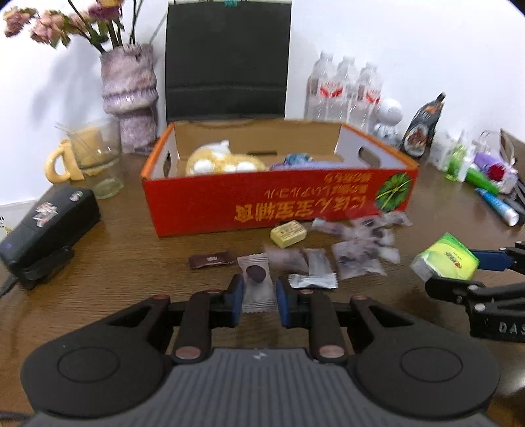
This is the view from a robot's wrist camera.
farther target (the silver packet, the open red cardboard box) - the open red cardboard box
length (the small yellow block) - 0.038 m
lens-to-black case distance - 0.187 m
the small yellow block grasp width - 0.024 m
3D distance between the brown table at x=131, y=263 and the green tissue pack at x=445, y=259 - 0.287 m
